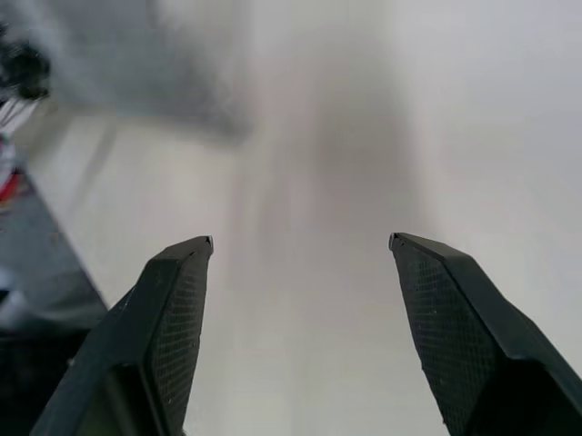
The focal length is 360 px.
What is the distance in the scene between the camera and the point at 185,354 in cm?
7.2

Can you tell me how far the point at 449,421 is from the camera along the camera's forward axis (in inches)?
2.66

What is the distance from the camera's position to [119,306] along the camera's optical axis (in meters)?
0.063

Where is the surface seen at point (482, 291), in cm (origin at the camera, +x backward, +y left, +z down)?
(-6.5, -3.6, 1.3)

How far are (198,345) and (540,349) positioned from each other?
67 mm

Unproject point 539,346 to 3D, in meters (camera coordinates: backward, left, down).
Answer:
(-0.056, -0.040, 0.021)

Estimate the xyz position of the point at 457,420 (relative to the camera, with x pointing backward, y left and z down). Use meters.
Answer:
(-0.065, -0.031, 0.037)

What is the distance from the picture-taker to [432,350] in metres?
0.075

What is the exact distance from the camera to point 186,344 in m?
0.073

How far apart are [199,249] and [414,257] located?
0.052 metres

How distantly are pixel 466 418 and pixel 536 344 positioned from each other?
0.018 m

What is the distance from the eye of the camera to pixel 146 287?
0.067m

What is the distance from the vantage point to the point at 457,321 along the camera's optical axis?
0.065 metres

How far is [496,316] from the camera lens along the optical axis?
6.0 centimetres

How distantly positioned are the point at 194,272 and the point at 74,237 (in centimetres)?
25.8

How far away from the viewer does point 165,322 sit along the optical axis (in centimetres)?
6.1
